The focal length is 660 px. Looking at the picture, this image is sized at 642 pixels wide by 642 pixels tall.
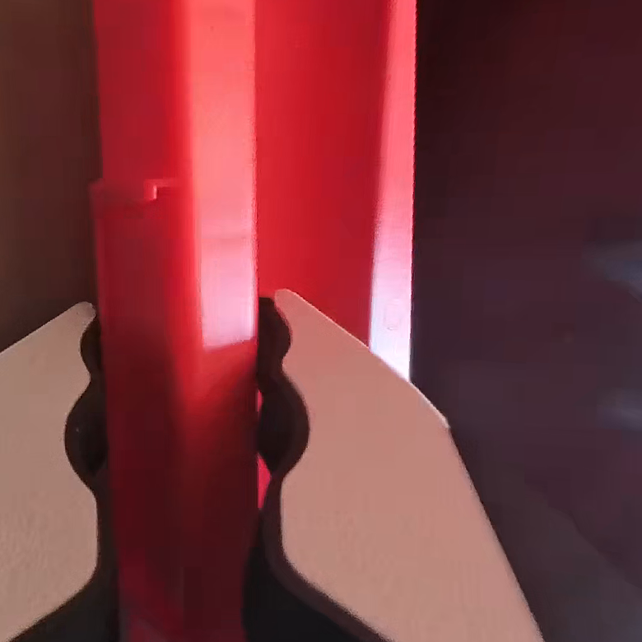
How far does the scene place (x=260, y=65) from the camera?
157 millimetres

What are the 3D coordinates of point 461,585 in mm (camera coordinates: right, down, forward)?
(14, 29, 75)

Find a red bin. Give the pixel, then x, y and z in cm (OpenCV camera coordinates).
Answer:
(595, 161), at (5.5, -3.3, 15.8)

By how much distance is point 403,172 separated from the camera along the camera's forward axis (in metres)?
0.195

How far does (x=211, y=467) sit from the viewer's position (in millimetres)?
107

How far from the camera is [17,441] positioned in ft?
0.274

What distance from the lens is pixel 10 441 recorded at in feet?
0.273

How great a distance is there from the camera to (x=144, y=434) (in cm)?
11.0

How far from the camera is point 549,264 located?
169 mm

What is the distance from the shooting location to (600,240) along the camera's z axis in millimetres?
159
